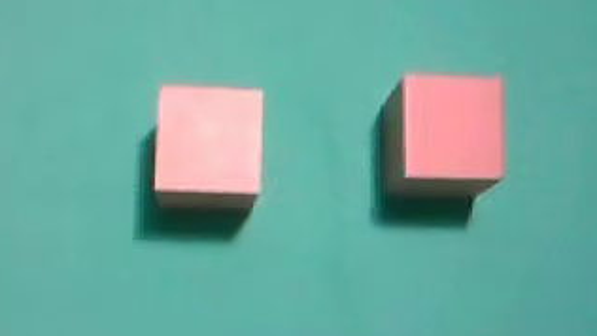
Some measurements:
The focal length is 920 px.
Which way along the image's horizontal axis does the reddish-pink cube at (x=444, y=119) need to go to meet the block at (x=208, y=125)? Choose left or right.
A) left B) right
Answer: A
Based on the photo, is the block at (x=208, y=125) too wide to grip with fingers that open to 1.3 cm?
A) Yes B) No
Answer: A
